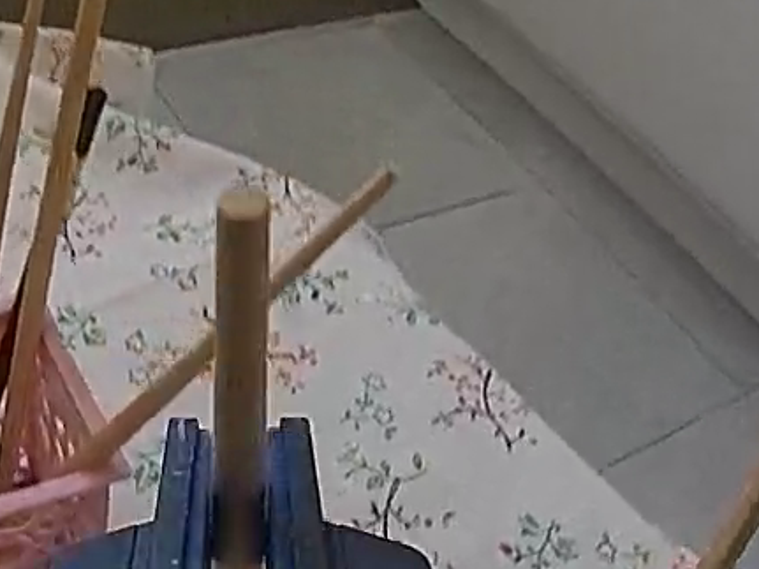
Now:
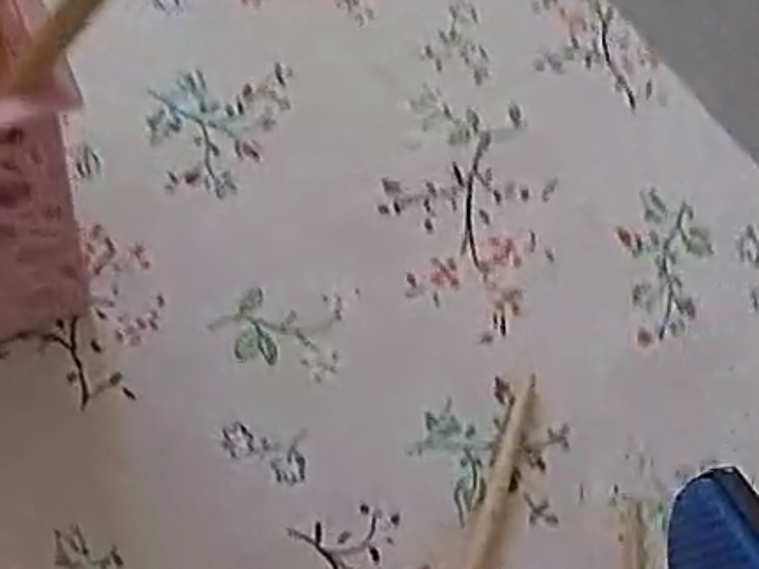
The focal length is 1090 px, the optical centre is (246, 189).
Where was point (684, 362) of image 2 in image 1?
out of view
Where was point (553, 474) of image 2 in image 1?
out of view
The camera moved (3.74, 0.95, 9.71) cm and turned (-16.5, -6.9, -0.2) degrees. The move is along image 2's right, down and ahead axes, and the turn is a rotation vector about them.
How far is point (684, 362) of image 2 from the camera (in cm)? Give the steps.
In image 1: out of view, so can't triangulate
Depth by eye: about 29.9 cm
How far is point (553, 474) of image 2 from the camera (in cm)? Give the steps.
In image 1: out of view, so can't triangulate
Depth by eye: about 27.9 cm
